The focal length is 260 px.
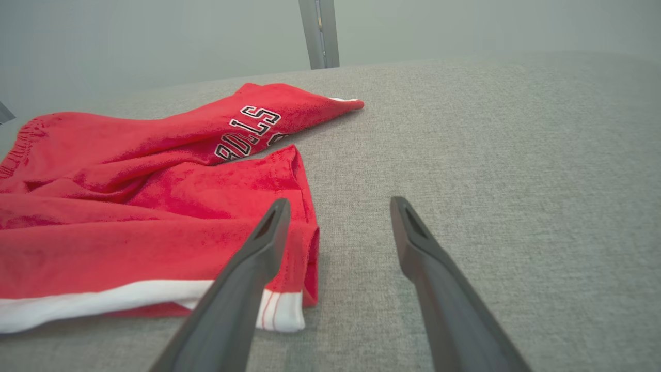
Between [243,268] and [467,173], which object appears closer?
[243,268]

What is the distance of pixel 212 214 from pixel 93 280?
0.07m

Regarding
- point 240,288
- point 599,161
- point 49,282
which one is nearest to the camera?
point 240,288

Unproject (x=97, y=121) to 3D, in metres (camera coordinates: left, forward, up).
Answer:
(0.188, 0.200, 0.052)

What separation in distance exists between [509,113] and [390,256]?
0.560 feet

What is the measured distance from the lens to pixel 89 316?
134 millimetres

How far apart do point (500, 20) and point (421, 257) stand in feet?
2.33

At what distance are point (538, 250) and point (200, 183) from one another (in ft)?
0.66

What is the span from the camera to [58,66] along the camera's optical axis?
0.65 m

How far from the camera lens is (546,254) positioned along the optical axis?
12.9cm

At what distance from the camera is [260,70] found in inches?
25.68

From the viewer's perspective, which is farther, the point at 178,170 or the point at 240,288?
the point at 178,170

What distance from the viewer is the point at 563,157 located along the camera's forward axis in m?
0.17

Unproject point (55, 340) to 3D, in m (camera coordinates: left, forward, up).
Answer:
(0.148, 0.128, -0.084)

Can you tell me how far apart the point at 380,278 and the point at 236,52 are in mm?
669

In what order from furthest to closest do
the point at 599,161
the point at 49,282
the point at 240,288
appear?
the point at 599,161
the point at 49,282
the point at 240,288

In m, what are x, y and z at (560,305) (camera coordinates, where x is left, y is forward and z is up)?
(-0.106, 0.113, -0.055)

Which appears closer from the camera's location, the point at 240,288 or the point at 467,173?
the point at 240,288

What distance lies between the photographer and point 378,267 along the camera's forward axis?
0.13 meters

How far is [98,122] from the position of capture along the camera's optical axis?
198mm

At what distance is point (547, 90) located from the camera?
0.767ft

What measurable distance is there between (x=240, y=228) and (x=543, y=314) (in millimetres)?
152

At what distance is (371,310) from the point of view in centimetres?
12.1
